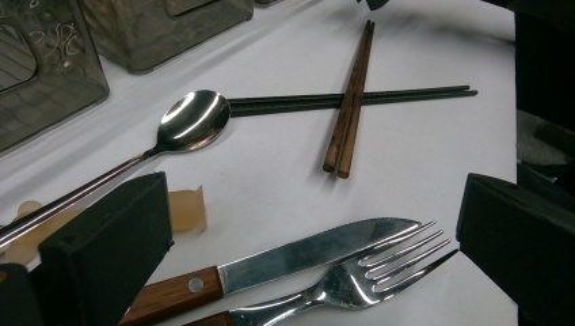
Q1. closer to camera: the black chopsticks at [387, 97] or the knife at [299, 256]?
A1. knife

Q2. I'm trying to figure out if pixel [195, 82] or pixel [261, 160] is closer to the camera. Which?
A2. pixel [261, 160]

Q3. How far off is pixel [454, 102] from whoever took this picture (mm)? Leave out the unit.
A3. 256

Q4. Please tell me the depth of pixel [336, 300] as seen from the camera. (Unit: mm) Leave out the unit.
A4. 126

